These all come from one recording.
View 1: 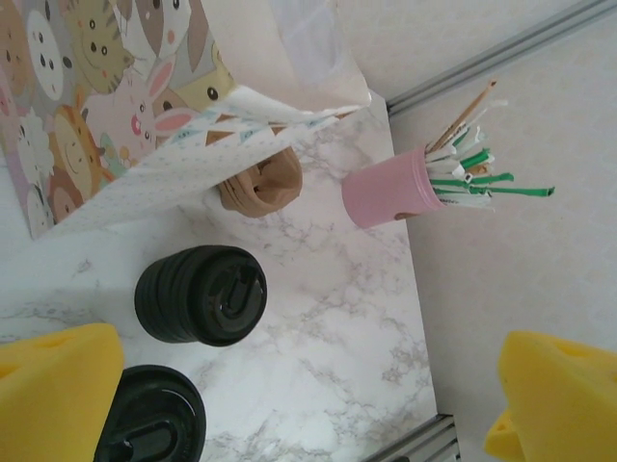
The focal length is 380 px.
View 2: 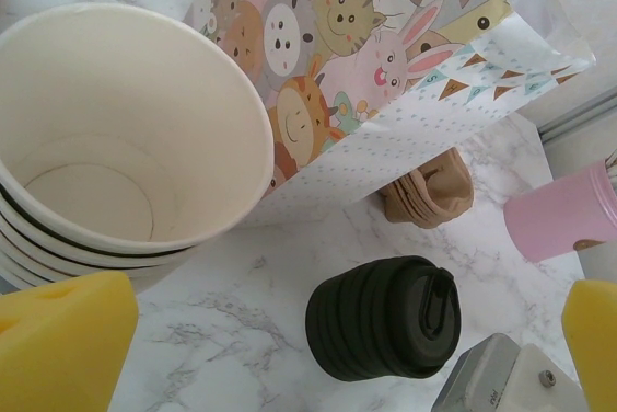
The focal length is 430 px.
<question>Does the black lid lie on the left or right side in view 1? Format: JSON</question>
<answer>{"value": "left"}</answer>
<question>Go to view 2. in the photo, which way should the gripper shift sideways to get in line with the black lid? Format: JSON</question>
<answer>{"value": "right"}</answer>
